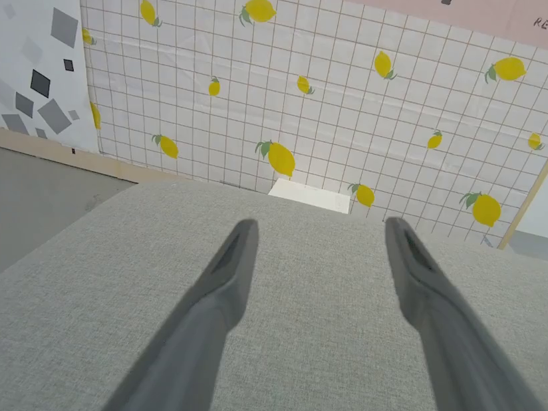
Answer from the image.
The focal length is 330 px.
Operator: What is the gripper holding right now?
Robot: Nothing, it's empty.
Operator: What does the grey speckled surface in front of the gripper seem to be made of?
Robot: It looks like a woven fabric or a textured covering, though it's hard to be certain.
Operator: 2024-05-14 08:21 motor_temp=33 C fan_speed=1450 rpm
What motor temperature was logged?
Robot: 33 C
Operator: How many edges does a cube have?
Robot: A cube has 12 edges.
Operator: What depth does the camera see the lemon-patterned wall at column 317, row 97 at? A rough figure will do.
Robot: 841mm
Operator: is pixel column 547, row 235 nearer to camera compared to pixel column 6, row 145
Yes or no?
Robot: yes
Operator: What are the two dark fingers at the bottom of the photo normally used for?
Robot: They are normally used for gripping and picking up objects.
